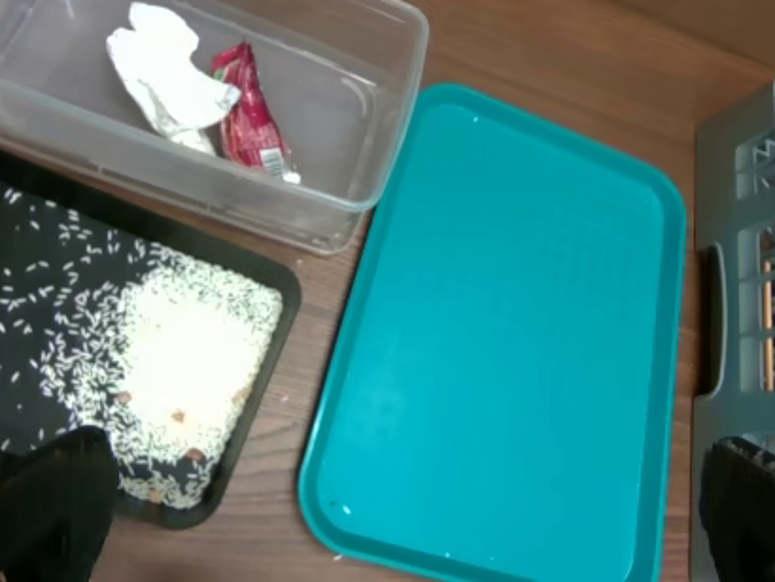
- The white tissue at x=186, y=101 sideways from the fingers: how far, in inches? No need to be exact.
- 7 inches left.
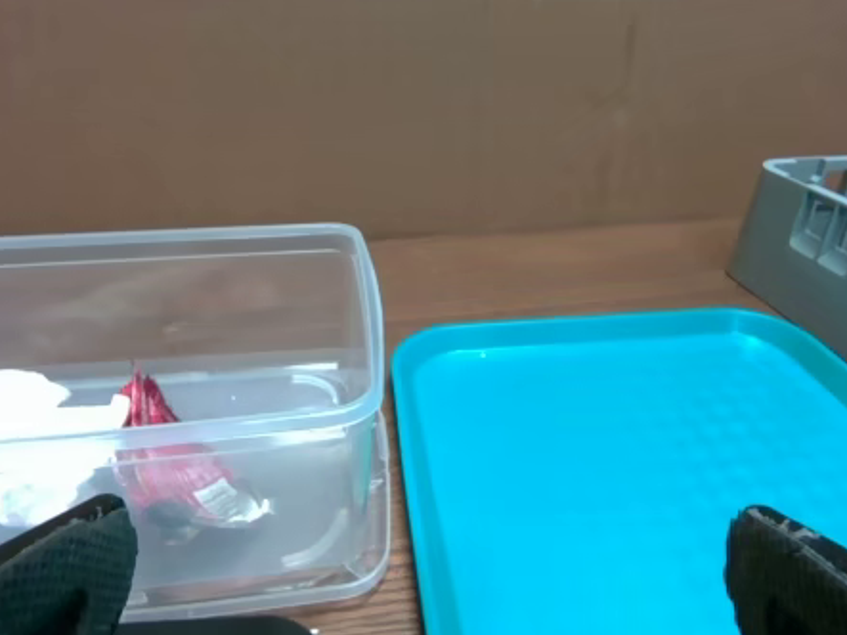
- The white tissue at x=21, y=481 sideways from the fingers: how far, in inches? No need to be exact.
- 6 inches left.
